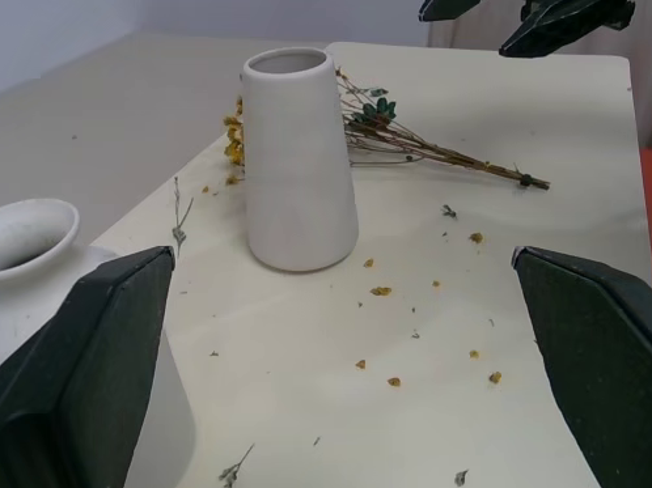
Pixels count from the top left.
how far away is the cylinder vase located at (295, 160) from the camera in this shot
About 30.7 cm from the camera.
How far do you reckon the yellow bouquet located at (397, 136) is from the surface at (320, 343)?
Around 23.0 cm, point to point.
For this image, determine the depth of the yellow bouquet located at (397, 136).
About 46.4 cm from the camera.
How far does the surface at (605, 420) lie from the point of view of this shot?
Approximately 7.8 cm.
